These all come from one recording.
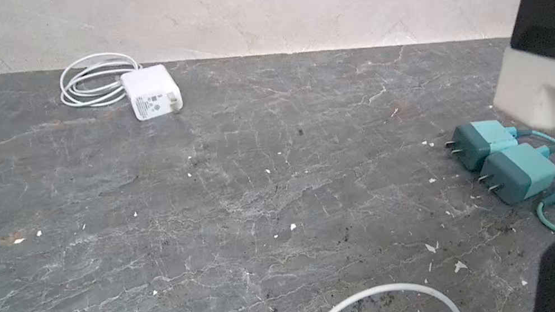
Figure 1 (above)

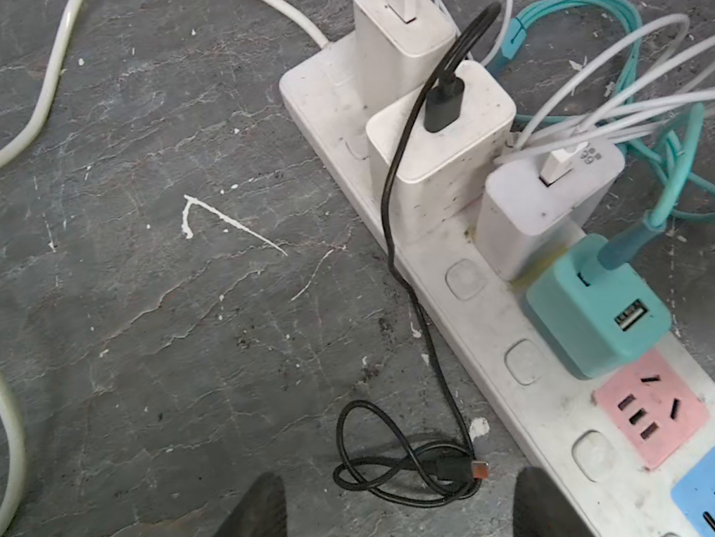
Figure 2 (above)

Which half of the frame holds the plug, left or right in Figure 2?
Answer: Right
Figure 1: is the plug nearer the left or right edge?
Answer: Right
